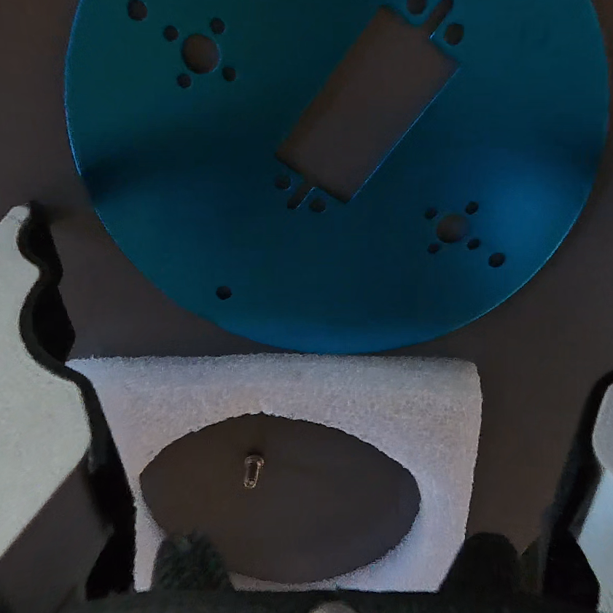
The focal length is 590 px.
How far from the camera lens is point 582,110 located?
120 mm

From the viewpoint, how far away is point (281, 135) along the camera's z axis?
0.128 meters

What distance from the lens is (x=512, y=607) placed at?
5.5cm

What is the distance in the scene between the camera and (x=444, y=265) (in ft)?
0.480
